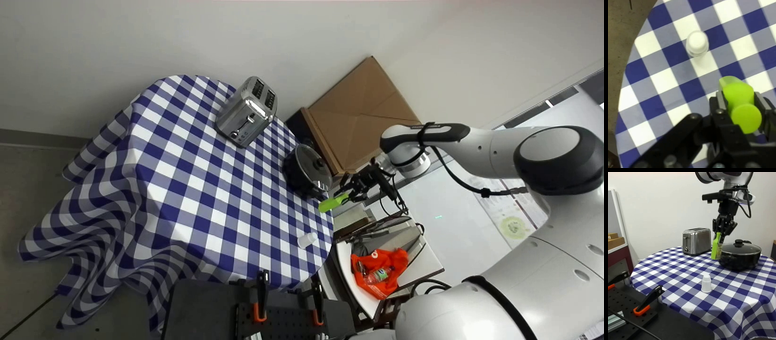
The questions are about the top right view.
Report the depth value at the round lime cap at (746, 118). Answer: 0.133 metres
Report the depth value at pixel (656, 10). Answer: 0.353 metres
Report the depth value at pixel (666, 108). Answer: 0.362 metres
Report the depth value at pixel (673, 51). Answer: 0.355 metres
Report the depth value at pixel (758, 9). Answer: 0.342 metres
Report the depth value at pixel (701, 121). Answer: 0.117 metres
